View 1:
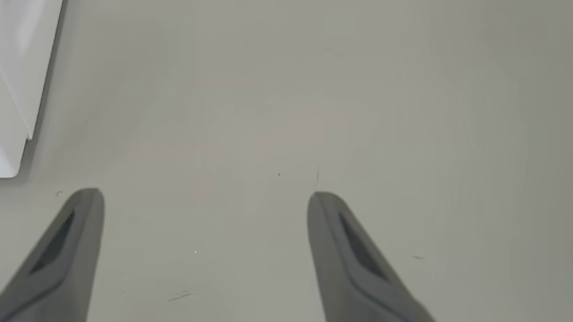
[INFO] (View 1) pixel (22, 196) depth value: 377 millimeters
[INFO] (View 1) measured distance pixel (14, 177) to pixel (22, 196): 19 millimeters
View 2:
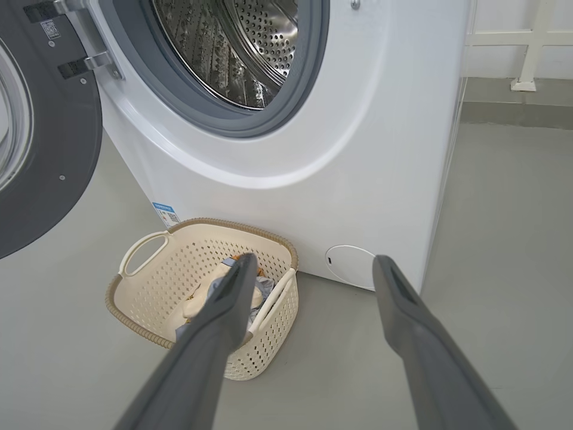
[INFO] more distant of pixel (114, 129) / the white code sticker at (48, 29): Pixel (114, 129)
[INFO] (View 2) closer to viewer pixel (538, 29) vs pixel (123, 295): Pixel (123, 295)
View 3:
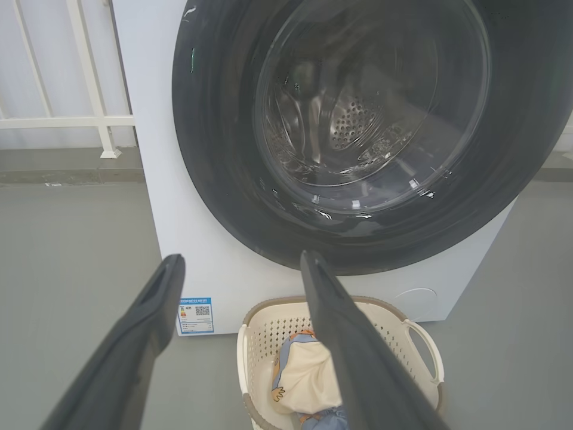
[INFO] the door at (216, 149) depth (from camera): 342 millimeters
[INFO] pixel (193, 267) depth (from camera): 459 millimeters
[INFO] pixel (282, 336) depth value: 551 millimeters
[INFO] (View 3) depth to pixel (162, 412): 457 millimeters
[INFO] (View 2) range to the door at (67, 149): 440 millimeters
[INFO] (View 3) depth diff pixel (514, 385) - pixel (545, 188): -776 millimeters
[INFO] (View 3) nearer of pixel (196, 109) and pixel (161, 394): Pixel (196, 109)
